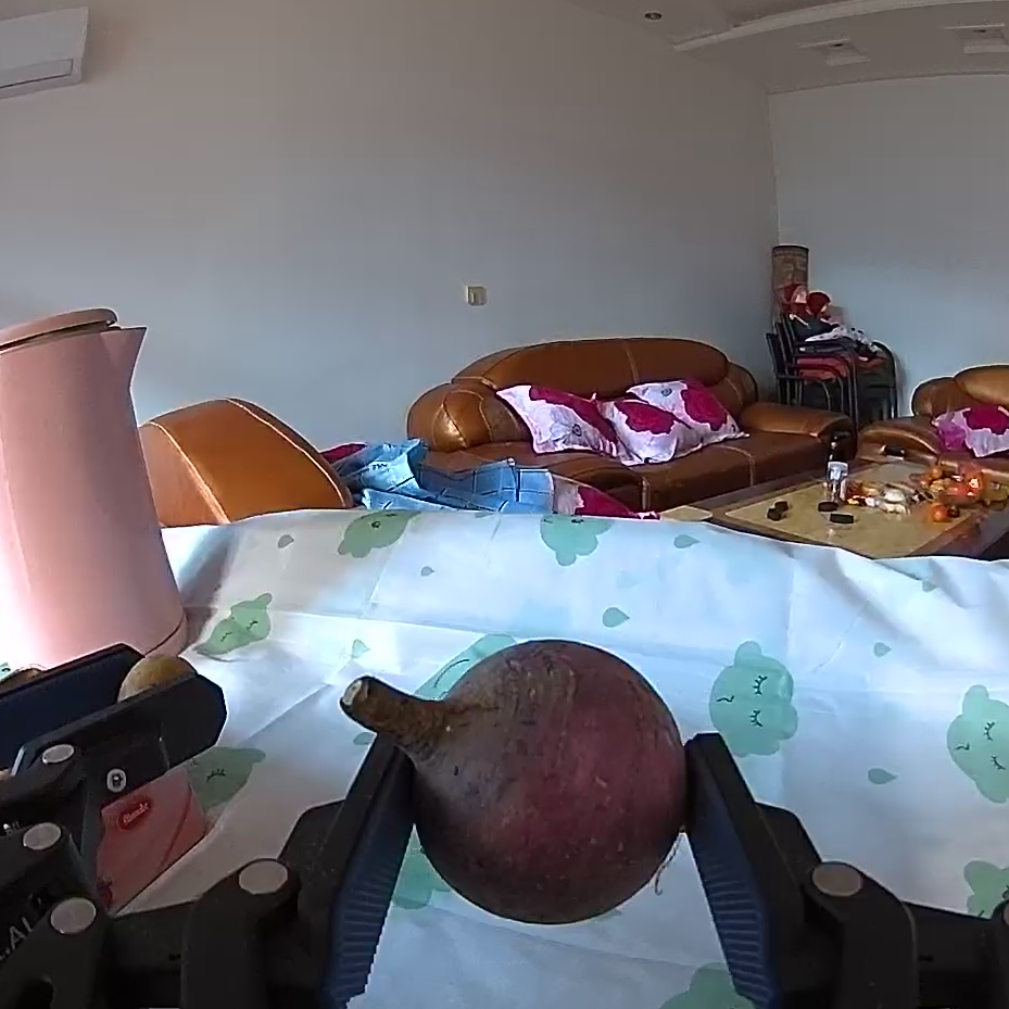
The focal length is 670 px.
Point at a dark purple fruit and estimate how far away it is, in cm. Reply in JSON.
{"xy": [551, 785], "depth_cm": 9.3}
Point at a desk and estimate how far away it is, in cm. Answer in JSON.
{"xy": [864, 677], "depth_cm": 30.0}
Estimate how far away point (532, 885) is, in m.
0.09
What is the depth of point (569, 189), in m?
3.00
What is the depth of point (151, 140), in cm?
177.3
